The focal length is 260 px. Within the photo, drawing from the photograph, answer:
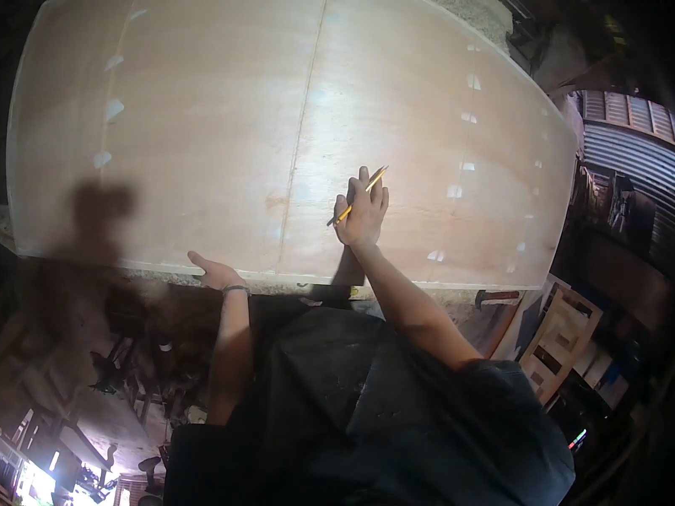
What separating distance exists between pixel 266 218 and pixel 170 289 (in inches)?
46.33

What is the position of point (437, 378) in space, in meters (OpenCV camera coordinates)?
(0.113, 0.134, 0.246)

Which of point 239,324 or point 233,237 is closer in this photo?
point 239,324

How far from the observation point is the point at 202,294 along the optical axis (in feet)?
4.629

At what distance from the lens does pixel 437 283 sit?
2.372 ft

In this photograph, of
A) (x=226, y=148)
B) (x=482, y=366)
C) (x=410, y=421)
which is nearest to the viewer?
(x=410, y=421)

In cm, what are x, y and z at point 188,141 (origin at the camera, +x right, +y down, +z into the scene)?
(-28.4, -22.3, 41.2)

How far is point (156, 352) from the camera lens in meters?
1.323

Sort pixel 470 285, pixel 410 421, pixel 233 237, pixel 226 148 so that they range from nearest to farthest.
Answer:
pixel 410 421 → pixel 226 148 → pixel 233 237 → pixel 470 285

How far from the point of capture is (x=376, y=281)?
1.560 feet

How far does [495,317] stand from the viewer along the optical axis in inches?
80.15

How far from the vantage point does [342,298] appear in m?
0.700

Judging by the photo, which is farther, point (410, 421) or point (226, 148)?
point (226, 148)

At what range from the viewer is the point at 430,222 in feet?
2.077

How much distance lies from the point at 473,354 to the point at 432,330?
0.074 metres

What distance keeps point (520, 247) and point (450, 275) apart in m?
0.353

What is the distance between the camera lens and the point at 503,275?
85.5 centimetres

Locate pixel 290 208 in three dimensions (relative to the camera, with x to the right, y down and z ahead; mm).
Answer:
(-94, -92, 517)

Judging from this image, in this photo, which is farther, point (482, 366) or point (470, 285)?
point (470, 285)

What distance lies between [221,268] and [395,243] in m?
0.407

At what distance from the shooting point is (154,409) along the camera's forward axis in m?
1.434

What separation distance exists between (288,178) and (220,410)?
42.9cm

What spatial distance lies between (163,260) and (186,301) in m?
1.070
